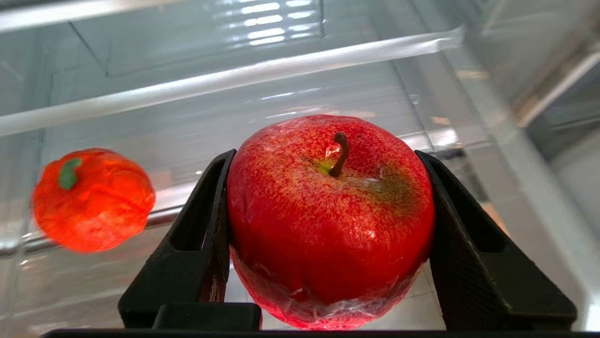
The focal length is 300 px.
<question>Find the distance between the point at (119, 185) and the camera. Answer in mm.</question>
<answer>231 mm</answer>
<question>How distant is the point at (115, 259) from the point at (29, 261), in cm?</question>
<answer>8.3 cm</answer>
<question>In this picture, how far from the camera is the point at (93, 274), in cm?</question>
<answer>29.3 cm</answer>
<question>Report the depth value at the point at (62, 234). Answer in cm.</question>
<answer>21.3 cm</answer>
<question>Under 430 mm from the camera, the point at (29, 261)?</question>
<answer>Yep</answer>
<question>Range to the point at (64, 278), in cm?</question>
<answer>29.1 cm</answer>
